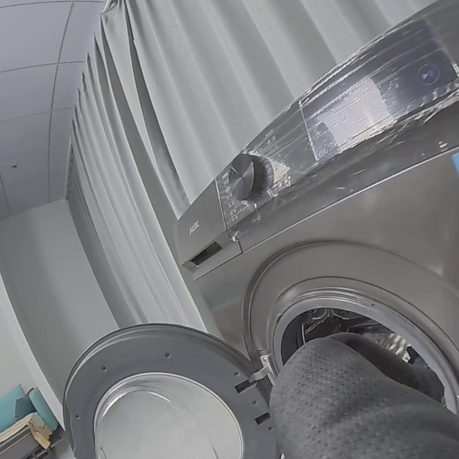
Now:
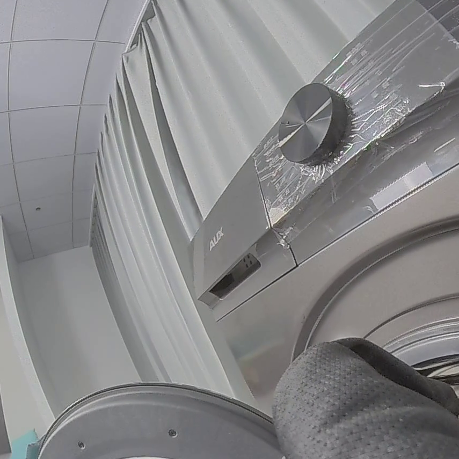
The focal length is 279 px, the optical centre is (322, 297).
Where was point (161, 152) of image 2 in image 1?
[141, 115]
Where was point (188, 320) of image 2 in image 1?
[167, 273]
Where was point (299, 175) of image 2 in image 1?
[240, 204]
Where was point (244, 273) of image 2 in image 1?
[212, 252]
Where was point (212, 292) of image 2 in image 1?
[192, 261]
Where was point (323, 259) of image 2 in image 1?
[256, 251]
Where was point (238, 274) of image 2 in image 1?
[208, 252]
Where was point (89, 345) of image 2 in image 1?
[69, 299]
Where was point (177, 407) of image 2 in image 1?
[170, 338]
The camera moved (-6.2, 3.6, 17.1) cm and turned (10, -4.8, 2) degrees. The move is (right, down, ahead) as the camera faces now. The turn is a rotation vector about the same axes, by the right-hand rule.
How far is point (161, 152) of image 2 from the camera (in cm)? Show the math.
Same point in image 1: (141, 115)
Lens distortion: too large to triangulate
Depth by eye ≈ 124.2 cm
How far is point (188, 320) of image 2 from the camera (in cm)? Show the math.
Same point in image 1: (167, 273)
Lens distortion: too large to triangulate
Depth by eye ≈ 139.7 cm
